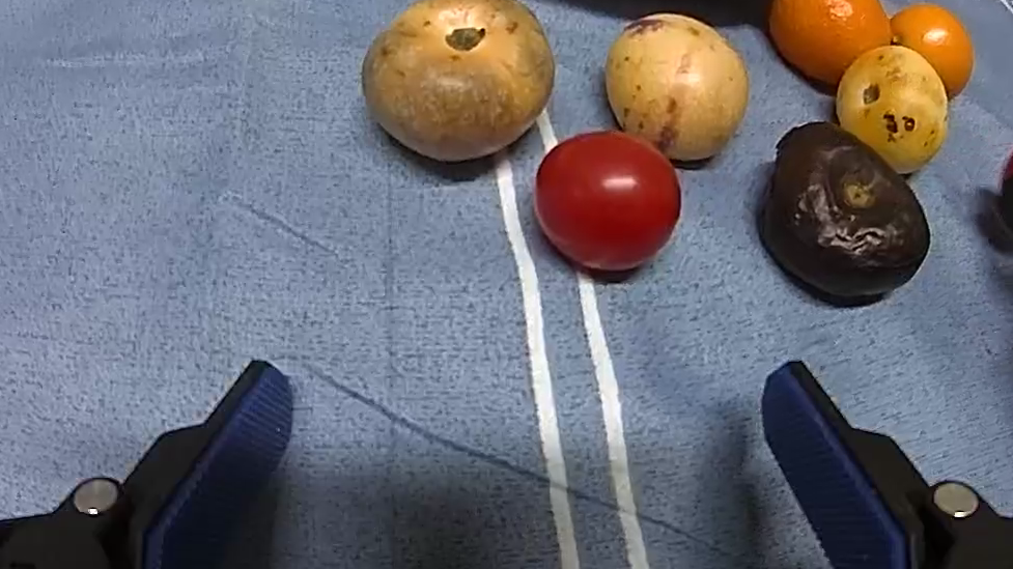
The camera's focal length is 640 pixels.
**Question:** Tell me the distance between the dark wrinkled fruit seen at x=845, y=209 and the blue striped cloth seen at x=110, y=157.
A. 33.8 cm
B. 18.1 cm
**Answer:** B. 18.1 cm

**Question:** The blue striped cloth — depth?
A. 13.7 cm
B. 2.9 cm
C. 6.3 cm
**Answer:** A. 13.7 cm

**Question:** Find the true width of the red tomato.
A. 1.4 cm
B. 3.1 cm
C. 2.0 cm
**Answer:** B. 3.1 cm

